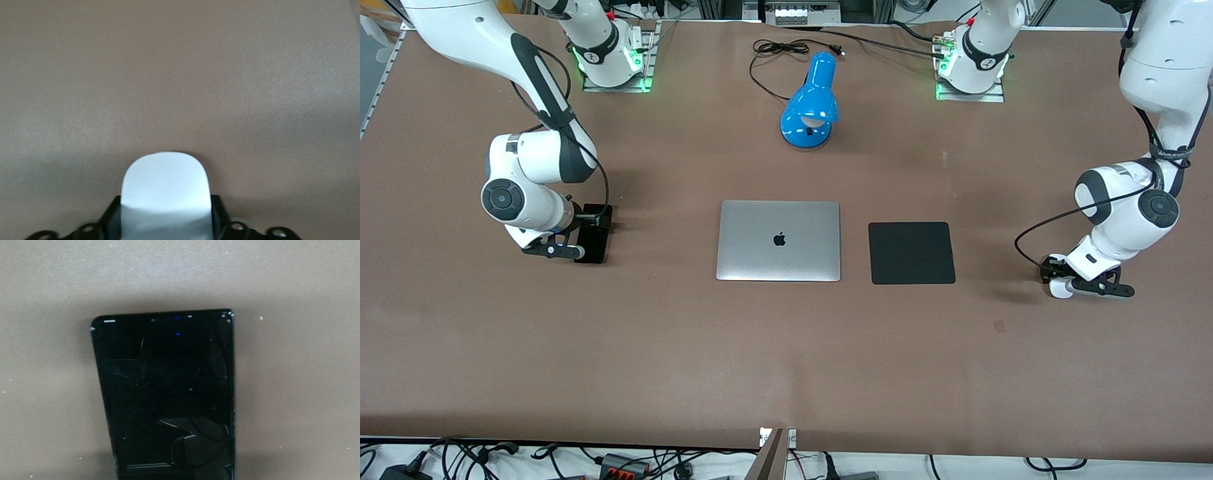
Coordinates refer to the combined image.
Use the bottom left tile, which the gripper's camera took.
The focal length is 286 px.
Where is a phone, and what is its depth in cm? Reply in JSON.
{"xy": [170, 433], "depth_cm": 16.0}
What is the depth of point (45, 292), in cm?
13.7
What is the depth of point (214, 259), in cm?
13.9
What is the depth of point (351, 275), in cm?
14.6
